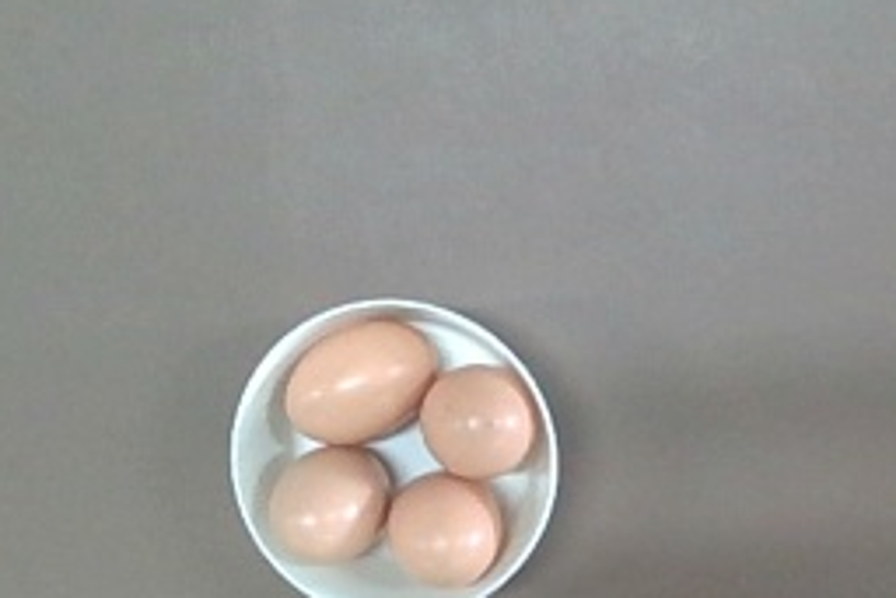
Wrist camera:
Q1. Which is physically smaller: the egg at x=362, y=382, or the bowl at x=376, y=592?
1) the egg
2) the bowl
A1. 1)

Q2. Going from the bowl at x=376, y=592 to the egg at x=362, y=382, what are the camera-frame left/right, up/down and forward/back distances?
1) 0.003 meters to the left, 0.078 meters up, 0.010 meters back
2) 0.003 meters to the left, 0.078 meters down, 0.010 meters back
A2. 1)

